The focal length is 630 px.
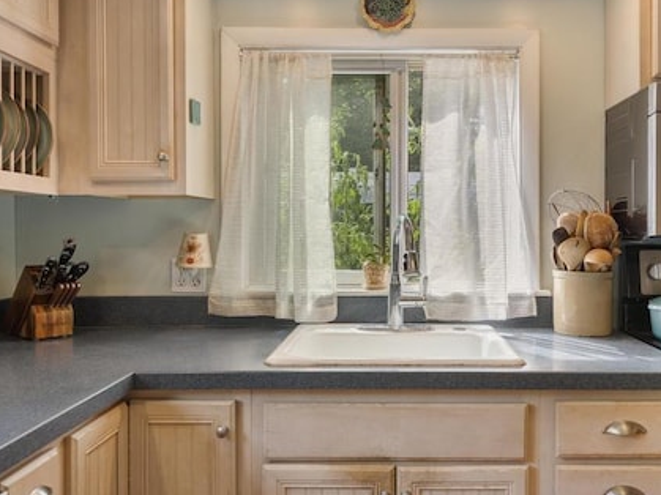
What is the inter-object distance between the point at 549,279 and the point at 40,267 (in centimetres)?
167

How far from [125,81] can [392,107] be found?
0.86m

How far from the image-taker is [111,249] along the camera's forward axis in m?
2.24

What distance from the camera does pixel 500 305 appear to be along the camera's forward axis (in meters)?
2.04

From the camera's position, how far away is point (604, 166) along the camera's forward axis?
6.85ft

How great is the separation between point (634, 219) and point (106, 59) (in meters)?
1.64

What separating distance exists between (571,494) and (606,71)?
139cm

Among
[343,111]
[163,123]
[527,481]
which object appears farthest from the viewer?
[343,111]

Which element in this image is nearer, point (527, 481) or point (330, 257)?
point (527, 481)

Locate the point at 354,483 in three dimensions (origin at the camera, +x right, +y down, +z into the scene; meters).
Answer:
(0.06, 0.57, 1.53)

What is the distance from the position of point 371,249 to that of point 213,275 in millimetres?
546

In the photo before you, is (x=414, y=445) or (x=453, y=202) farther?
(x=453, y=202)

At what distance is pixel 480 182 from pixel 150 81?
1072 mm

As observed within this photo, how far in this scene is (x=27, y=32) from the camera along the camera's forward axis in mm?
1735

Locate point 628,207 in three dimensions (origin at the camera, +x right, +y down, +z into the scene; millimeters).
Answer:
(932, -126, 1870)

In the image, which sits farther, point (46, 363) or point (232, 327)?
point (232, 327)

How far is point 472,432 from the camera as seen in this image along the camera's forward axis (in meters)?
1.50

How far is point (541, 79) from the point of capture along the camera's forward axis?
2.10 meters

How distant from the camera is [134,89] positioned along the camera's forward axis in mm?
1889

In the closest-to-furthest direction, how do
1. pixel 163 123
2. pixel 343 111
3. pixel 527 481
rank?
pixel 527 481
pixel 163 123
pixel 343 111

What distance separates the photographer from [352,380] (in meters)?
1.52

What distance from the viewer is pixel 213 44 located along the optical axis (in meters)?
2.19

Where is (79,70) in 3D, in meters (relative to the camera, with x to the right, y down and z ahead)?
(-0.72, -0.51, 1.90)
